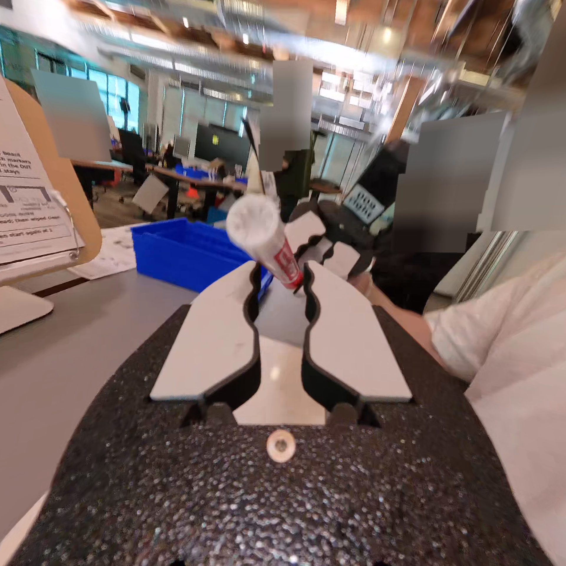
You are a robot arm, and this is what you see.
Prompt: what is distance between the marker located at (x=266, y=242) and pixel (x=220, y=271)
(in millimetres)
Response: 421 millimetres

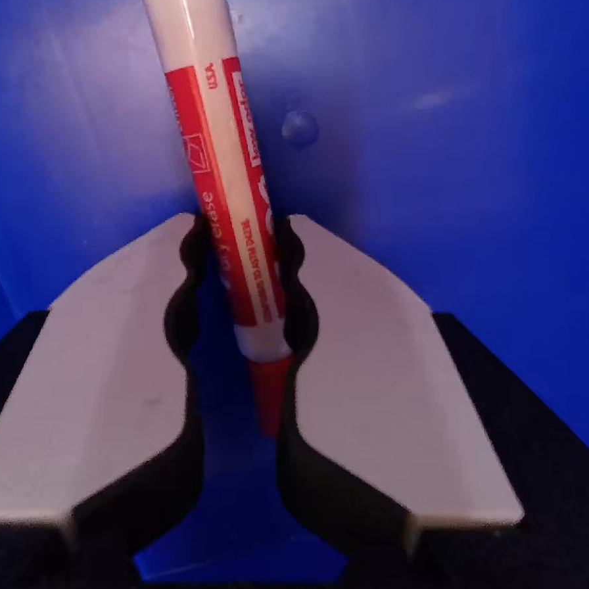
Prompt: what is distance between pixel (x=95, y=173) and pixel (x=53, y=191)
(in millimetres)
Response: 13 millimetres

